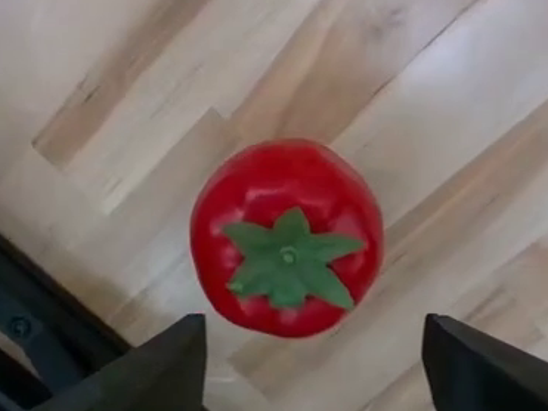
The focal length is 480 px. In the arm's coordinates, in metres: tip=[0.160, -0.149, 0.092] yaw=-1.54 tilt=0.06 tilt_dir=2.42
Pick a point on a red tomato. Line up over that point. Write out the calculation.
Red tomato: at (287, 225)
Spot straight below the gripper: (312, 259)
Offset right in the picture ≈ -0.008 m
Offset up in the picture ≈ 0.011 m
Picture right, in the arm's axes = (cos(yaw), sin(yaw)) = (cos(-1.54), sin(-1.54)) = (0.031, -1.000)
Picture up, in the arm's axes = (-sin(yaw), cos(yaw)) = (1.000, 0.031)
Move = offset right · picture right + offset up · picture up = -0.008 · (0.031, -1.000) + 0.011 · (1.000, 0.031) = (0.011, 0.008) m
Goal = tip + move = (0.160, -0.149) + (0.011, 0.008) = (0.171, -0.141) m
Distance to move = √(0.011² + 0.008²) = 0.014 m
Lined up to begin with (within 0.02 m)? 0.014 < 0.02, so yes
